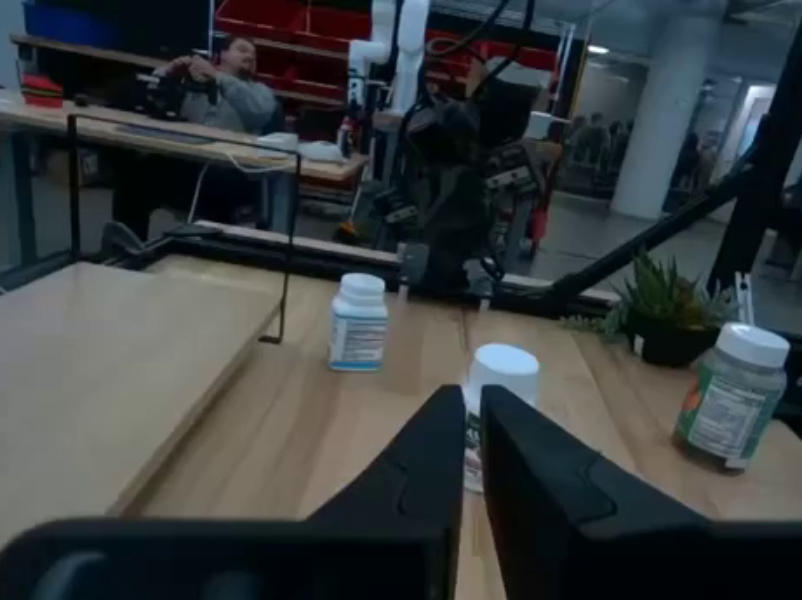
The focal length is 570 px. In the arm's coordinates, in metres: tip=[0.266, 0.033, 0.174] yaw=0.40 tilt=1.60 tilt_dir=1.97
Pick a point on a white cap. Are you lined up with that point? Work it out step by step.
White cap: at (750, 345)
Spot straight below the gripper: below the image
Offset right in the image: about 0.255 m
Offset up in the image: about 0.310 m
Image right, in the arm's axes = (cos(yaw), sin(yaw)) = (cos(0.40), sin(0.40)) = (0.921, 0.389)
Image up, in the arm's axes = (-sin(yaw), cos(yaw)) = (-0.389, 0.921)
Move = offset right * image right + offset up * image up = 0.255 * (0.921, 0.389) + 0.310 * (-0.389, 0.921) = (0.114, 0.385) m
Target = tip + move = (0.266, 0.033) + (0.114, 0.385) = (0.380, 0.418) m
Length of the move = sqrt(0.114^2 + 0.385^2) = 0.402 m
Lined up (within 0.02 m)? 0.402 >= 0.02, so no
